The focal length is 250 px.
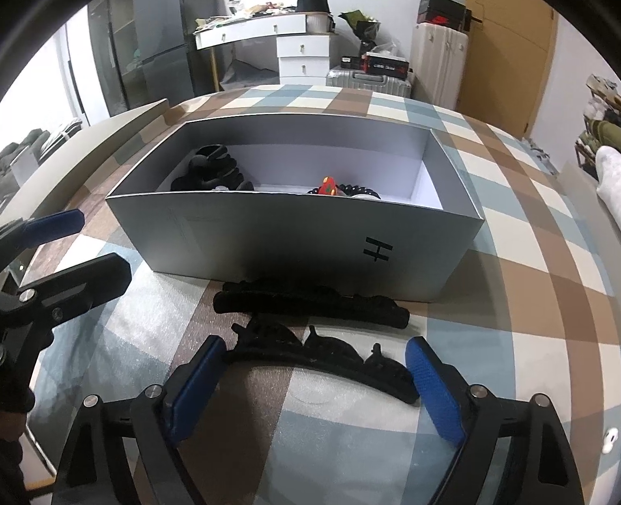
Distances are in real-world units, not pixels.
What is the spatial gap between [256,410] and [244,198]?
93 millimetres

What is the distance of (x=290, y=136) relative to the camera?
17.3 cm

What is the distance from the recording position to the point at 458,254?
97 millimetres

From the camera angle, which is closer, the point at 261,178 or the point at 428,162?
the point at 428,162

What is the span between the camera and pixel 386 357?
0.10 metres

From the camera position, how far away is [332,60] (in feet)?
4.18

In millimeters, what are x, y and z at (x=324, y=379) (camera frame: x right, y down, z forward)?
(6, 59, 106)

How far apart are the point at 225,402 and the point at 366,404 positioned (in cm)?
6.6

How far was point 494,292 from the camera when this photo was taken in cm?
13.3

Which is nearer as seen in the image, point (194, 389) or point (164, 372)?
point (194, 389)

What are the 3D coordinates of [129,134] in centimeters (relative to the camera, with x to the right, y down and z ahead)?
(-28.0, -18.7, 28.0)

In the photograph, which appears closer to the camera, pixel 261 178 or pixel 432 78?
pixel 261 178

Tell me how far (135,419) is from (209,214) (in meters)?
0.09

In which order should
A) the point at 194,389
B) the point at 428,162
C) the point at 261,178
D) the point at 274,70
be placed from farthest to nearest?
1. the point at 274,70
2. the point at 261,178
3. the point at 428,162
4. the point at 194,389

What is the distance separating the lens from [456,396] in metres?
0.06

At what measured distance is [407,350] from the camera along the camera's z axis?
107 millimetres

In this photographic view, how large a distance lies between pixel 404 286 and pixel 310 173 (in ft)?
0.39

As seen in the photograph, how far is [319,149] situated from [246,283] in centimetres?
11.3

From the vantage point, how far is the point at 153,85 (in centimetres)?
142.7

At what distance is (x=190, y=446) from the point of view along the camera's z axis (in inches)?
3.19

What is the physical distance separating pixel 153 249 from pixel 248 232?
0.221 feet

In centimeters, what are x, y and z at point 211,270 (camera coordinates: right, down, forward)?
(-5.6, 1.0, 13.5)

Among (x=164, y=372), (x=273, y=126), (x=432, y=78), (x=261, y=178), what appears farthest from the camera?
(x=432, y=78)
